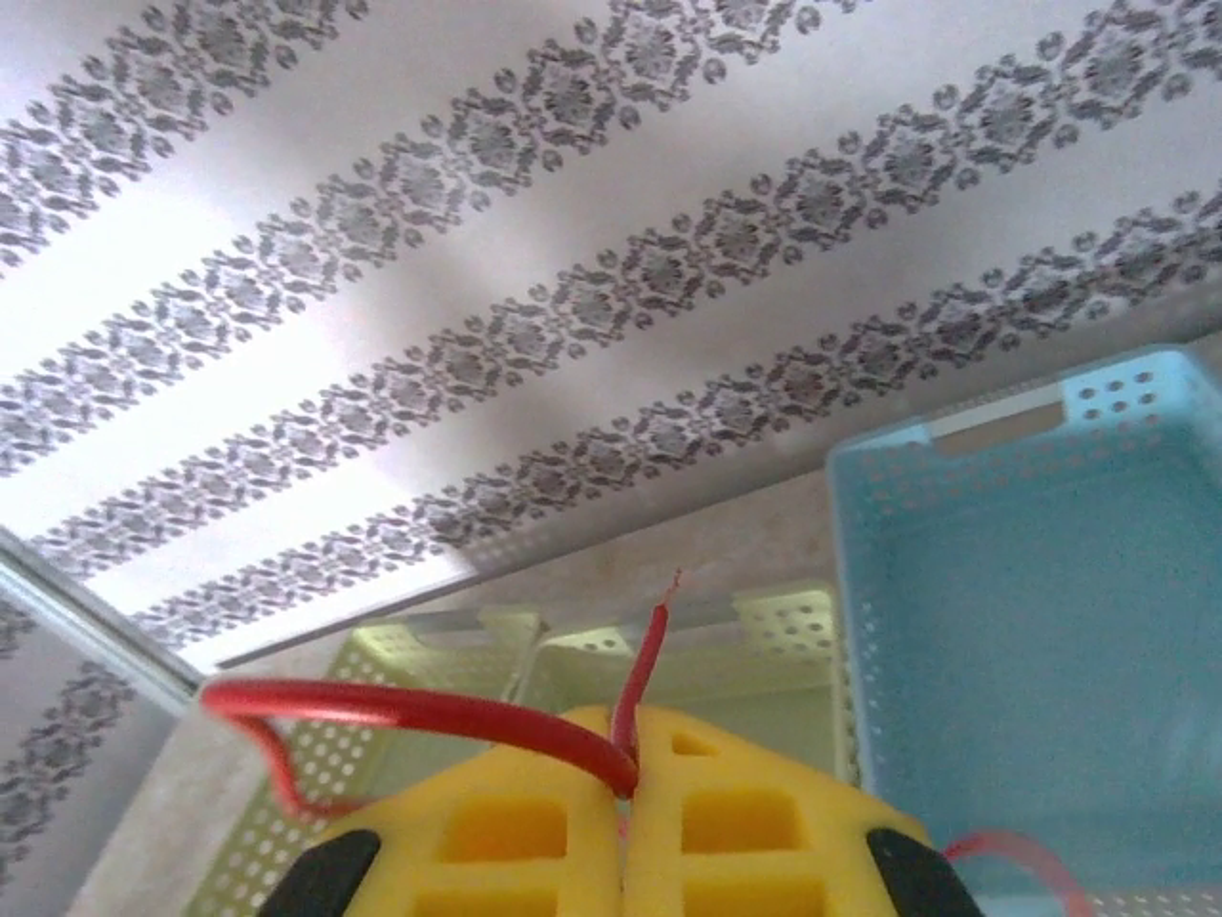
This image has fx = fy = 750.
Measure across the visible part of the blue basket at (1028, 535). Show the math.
Physical size ≈ 24.7 cm
Edge pixels: (1025, 392), (1025, 831)
Size in pixels = 831 - 392 = 439 px
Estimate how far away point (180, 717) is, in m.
0.907
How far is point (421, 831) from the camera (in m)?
0.064
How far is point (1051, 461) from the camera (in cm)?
47.5
